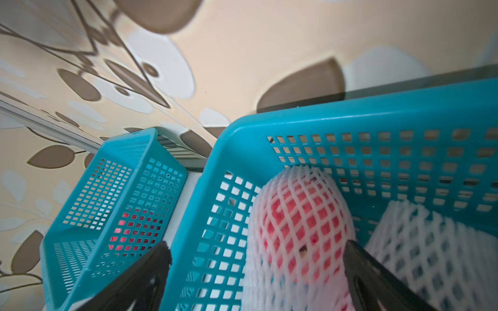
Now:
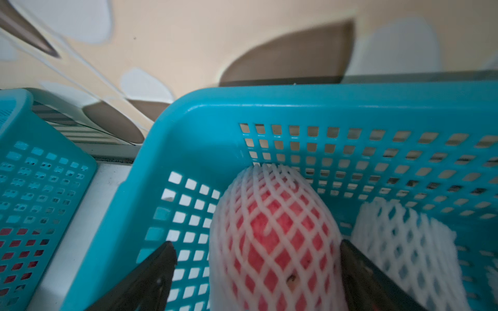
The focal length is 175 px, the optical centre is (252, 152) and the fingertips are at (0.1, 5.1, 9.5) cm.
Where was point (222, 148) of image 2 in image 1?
[261, 155]
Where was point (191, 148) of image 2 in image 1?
[239, 156]
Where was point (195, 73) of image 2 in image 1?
[240, 105]
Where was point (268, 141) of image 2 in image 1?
[288, 148]
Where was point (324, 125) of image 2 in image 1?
[322, 133]
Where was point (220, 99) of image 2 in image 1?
[253, 122]
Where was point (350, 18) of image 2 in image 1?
[331, 56]
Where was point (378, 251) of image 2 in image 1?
[394, 249]
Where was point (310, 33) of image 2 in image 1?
[307, 70]
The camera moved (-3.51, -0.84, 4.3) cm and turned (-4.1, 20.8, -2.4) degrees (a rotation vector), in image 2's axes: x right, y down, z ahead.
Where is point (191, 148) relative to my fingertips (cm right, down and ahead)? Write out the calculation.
Match in image 1: (239, 156)
Lens distortion: small
Corrected for the turn = (239, 156) rotated by (4.1, -20.8, 2.4) degrees = (170, 141)
Parallax in x = 170 - 191 = -21 px
Pixels from centre = 170 - 252 = -82 px
Depth = (focal length × move right - pixels from centre × move ahead) / parallax = (175 × (-3.51) - (-82) × 4.3) / (-21) = (-614.25 - (-352.6)) / (-21) = -261.65 / (-21) = 12.5 cm
Right of the camera = (x - centre x) × depth / focal length = (191 - 252) × 12.5 / 175 = -4.4 cm
Down from the camera = (y - centre y) × depth / focal length = (148 - 152) × 12.5 / 175 = -0.3 cm
Offset = (right, down, depth) - fingertips = (-4.4, -0.3, 12.5) - (0.1, 5.1, 9.5) = (-4.5, -5.4, 3.0) cm
Would the fingertips close on that exact spot? no
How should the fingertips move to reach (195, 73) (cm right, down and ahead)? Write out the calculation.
Match in image 1: (240, 105)
Lens distortion: small
Corrected for the turn = (240, 105) rotated by (4.1, -20.8, 2.4) degrees = (173, 84)
Parallax in x = 173 - 195 = -22 px
Pixels from centre = 173 - 252 = -79 px
Depth = (focal length × move right - pixels from centre × move ahead) / parallax = (175 × (-3.51) - (-79) × 4.3) / (-22) = (-614.25 - (-339.7)) / (-22) = -274.55 / (-22) = 12.5 cm
Right of the camera ≈ -4.1 cm
Down from the camera ≈ -5.3 cm
Offset = (right, down, depth) - fingertips = (-4.1, -5.3, 12.5) - (0.1, 5.1, 9.5) = (-4.2, -10.4, 3.0) cm
Would the fingertips close on that exact spot? no
